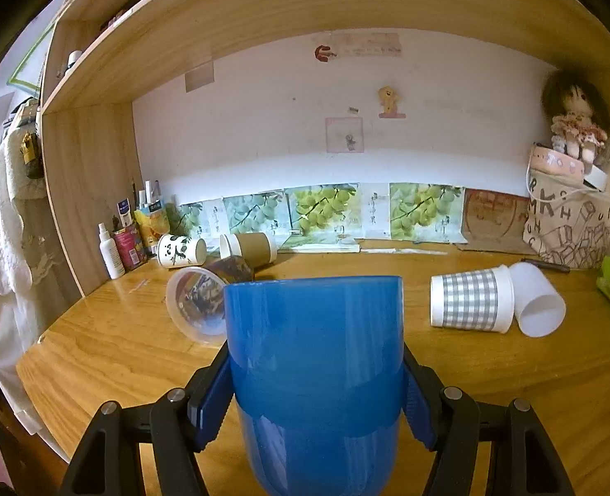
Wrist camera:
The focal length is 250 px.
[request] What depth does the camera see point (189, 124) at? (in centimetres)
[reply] 50.9
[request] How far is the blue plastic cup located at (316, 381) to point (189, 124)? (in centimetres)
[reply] 62.1
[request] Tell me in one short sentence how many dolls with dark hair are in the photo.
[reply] There is one doll with dark hair.
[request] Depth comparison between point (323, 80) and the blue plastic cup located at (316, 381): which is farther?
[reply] point (323, 80)
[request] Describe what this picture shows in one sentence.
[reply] A black gripper holds a blue cup above a wooden desk where several other cups lie on their sides, with leafy green pictures along the white wall behind and a doll at the right.
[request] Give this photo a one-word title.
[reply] Cups
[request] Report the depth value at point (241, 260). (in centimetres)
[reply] 34.5
